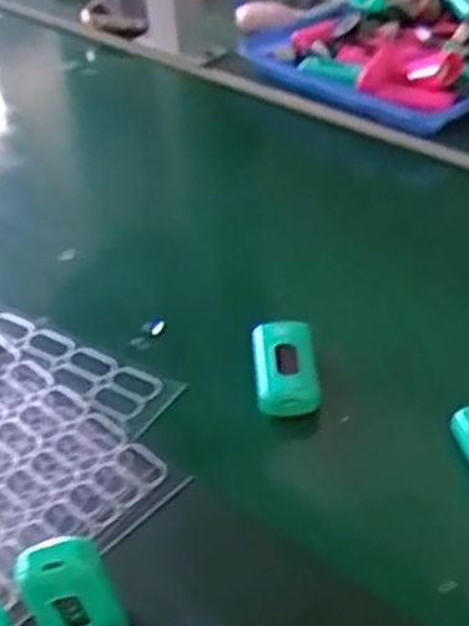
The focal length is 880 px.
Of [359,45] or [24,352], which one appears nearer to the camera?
[24,352]

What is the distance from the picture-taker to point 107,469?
0.480 metres

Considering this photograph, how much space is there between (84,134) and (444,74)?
37.3 cm

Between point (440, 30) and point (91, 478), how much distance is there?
0.611m

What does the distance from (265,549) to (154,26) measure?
1.986ft

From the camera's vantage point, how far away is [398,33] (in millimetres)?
882

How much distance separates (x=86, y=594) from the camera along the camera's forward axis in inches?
14.79

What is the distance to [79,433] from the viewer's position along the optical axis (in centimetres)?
50.4

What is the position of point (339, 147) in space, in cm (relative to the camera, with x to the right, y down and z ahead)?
(10.1, -15.7, 84.1)

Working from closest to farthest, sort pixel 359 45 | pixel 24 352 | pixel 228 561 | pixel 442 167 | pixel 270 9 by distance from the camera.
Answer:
pixel 228 561
pixel 24 352
pixel 442 167
pixel 359 45
pixel 270 9

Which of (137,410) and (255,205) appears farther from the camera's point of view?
(255,205)

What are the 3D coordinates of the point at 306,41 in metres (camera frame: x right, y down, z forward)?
(0.069, -0.258, 0.849)

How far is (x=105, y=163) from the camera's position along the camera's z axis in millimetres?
942

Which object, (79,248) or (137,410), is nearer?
(137,410)

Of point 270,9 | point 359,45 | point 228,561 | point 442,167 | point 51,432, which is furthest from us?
point 270,9

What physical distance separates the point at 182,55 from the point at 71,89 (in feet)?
0.379

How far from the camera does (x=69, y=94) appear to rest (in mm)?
898

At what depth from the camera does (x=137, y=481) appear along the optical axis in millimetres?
473

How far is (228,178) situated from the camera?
0.970 m

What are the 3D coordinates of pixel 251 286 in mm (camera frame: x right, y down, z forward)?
(18, -28, 930)

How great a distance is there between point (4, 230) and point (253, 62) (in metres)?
0.279

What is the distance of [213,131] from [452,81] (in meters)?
0.283

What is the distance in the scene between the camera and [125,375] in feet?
1.758
